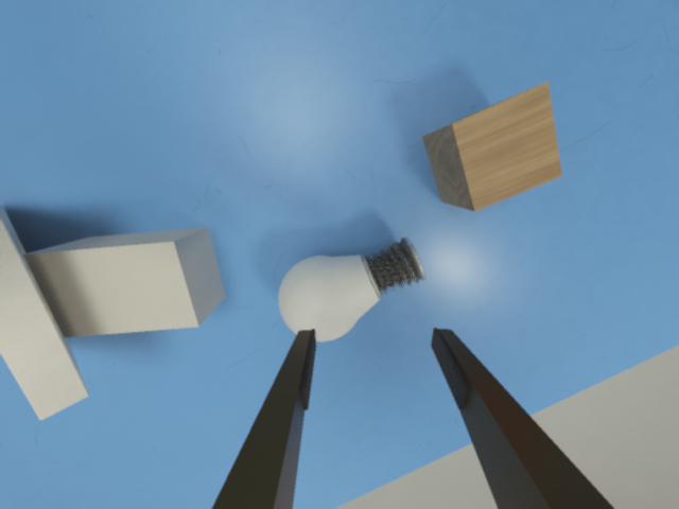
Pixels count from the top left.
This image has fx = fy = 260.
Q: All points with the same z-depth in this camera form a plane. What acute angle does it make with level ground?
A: 18 deg.
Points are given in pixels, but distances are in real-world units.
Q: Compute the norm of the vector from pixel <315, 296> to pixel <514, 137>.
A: 0.106 m.
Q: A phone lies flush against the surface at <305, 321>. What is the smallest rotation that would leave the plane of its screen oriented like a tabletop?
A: 17 deg.
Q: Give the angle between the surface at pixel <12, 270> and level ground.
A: 51 deg.
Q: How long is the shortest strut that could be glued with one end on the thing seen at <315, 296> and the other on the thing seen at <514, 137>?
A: 0.029 m.
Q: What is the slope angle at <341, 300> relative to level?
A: 31 deg.
